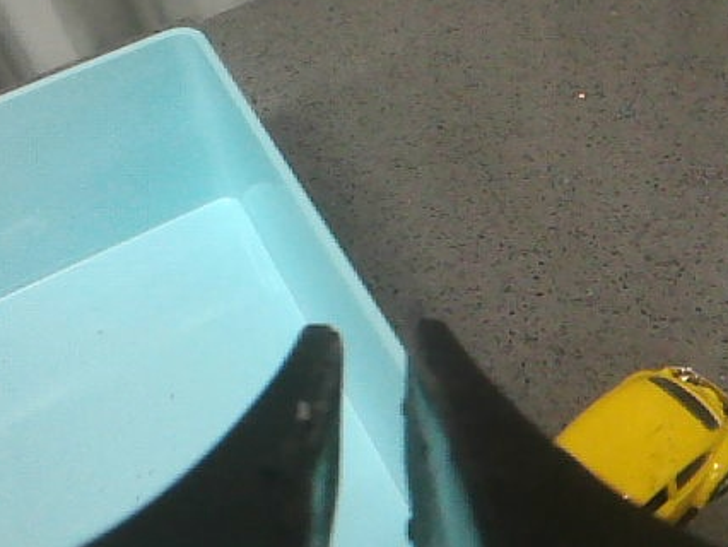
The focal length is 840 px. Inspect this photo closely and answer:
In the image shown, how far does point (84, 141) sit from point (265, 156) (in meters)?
0.111

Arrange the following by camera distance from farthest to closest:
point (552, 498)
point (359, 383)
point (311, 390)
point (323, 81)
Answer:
1. point (323, 81)
2. point (359, 383)
3. point (311, 390)
4. point (552, 498)

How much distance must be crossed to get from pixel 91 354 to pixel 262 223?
9.5 cm

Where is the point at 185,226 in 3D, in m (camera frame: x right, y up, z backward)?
(-0.089, 0.024, -0.420)

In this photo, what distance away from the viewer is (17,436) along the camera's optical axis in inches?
14.24

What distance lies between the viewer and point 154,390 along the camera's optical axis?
36.5 cm

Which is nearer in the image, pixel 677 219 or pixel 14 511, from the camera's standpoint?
pixel 14 511

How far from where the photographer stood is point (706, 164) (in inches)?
16.19

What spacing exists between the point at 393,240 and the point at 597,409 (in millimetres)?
140

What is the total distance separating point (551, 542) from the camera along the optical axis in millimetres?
64

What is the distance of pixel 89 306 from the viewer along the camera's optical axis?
39.8cm

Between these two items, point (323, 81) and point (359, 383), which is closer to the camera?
point (359, 383)

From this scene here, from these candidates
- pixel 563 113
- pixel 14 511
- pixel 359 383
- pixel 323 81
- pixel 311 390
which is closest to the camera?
pixel 311 390

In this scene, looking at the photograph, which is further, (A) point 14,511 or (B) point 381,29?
(B) point 381,29

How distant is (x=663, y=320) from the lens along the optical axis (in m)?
0.361

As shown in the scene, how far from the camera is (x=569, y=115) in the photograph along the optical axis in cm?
44.6

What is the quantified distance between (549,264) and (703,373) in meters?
0.080

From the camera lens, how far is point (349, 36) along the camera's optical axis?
521 millimetres

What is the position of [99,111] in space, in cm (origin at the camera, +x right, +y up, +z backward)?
(-11.5, 7.1, -36.5)

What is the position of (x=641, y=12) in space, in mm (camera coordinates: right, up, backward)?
(166, 156, -492)

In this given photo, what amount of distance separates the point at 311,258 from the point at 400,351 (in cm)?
7.1

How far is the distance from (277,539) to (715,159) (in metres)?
0.398

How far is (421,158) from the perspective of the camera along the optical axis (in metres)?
0.442
